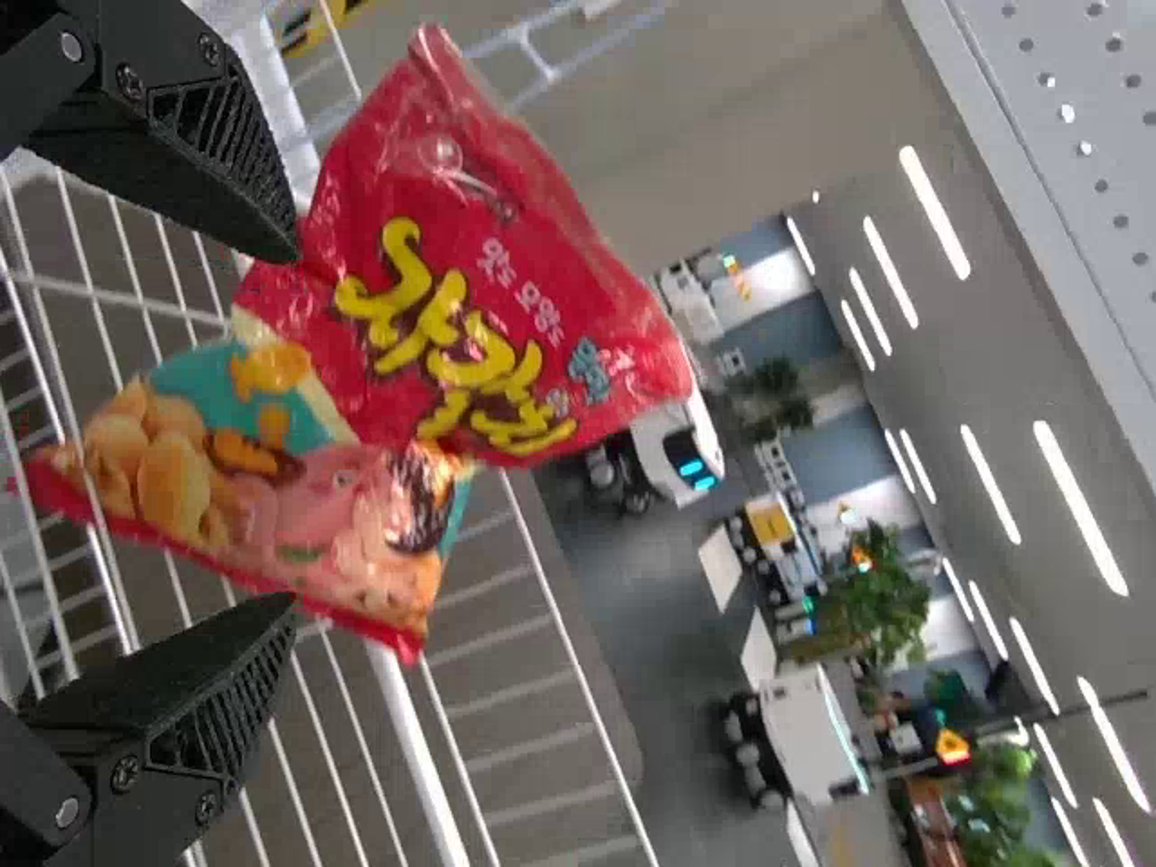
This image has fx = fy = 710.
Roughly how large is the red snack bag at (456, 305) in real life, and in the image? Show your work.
Physical size ≈ 14.6 cm
Opposite edges: (328, 154), (578, 449)
Apparent size = √((578 - 328)² + (449 - 154)²) = 387 px
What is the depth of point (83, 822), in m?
0.097
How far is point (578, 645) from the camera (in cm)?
104.1
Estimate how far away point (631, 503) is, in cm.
413.9
